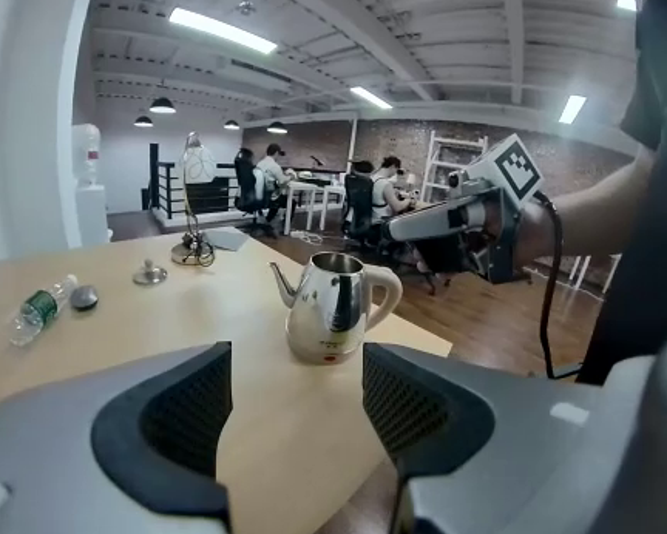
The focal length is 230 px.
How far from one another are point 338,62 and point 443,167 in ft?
8.792

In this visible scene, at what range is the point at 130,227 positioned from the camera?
2.686 meters

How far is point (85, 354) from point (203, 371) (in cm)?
44.5

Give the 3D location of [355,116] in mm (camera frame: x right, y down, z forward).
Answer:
(580, -3226, 4472)

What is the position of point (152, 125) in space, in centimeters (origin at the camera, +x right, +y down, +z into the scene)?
(-392.9, -308.6, 359.9)

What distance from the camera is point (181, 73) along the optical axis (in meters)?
2.891

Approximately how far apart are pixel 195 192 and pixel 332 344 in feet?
12.246

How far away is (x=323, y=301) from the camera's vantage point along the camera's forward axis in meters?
0.391

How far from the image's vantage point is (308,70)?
329.7cm

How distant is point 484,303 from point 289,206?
278.4cm

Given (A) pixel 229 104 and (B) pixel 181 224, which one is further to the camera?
(A) pixel 229 104

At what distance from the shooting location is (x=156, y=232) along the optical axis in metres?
2.720

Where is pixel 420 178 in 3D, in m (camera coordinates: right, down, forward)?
(1.760, -1.703, 4.358)

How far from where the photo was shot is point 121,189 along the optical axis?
11.846 ft

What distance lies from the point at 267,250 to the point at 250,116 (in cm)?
564.8

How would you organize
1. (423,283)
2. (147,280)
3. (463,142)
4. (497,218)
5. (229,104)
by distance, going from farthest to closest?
(229,104), (463,142), (423,283), (147,280), (497,218)

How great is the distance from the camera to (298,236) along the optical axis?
11.298ft

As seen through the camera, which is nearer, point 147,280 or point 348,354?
point 348,354

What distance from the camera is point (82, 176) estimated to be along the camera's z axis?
96.9 centimetres

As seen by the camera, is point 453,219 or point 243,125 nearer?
point 453,219

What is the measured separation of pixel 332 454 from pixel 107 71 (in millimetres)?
5402

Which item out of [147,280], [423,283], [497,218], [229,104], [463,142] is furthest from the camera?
[229,104]

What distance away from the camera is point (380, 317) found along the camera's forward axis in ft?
1.582
